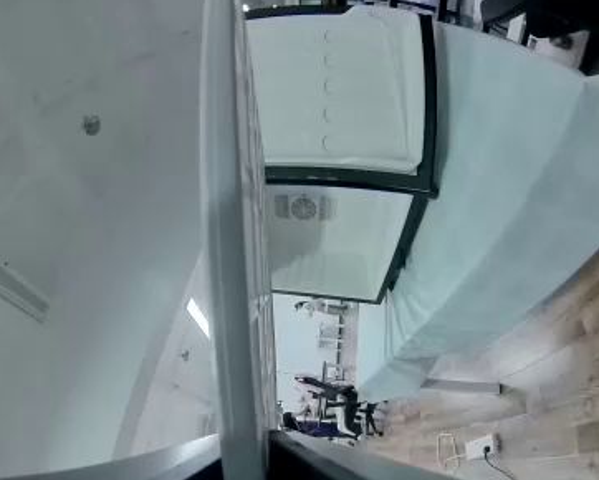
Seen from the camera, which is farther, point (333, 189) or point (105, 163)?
point (105, 163)

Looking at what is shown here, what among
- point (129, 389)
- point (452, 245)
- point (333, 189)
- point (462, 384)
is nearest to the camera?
point (452, 245)

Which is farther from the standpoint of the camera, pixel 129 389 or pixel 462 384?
pixel 129 389

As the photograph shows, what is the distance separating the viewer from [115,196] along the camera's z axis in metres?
2.423

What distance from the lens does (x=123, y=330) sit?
4.984ft

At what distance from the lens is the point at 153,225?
2.205m

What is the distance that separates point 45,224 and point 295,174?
8.281 ft

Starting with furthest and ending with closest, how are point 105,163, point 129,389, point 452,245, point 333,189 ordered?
point 105,163 → point 129,389 → point 333,189 → point 452,245

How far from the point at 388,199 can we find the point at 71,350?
7.661ft

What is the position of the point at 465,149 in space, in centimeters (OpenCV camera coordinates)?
(28.1, -16.5, 40.5)

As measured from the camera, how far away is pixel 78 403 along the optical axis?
1.134 meters

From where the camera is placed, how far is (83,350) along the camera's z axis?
1.379m

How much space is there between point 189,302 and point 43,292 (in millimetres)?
2277

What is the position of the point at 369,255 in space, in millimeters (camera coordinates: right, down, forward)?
(250, 50, 895)

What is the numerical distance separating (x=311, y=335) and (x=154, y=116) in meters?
5.074

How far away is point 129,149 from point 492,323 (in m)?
3.287

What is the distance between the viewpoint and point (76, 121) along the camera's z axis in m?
1.698

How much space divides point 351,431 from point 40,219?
3.836 metres

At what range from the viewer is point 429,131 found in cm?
46.9

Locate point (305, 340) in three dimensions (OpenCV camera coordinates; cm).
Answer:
(17.3, 228.0, 544.0)

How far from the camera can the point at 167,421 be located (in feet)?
9.832

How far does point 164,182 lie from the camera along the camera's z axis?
101.59 inches

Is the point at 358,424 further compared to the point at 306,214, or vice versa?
the point at 358,424
